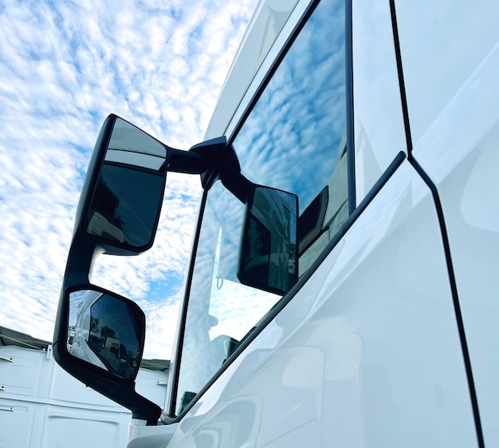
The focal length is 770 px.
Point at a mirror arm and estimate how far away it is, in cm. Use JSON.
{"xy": [195, 157], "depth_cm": 253.2}
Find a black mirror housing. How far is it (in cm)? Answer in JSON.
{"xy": [123, 188], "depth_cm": 201.6}
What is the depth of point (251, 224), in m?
2.167
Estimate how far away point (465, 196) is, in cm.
129.0
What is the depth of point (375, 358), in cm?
133.7
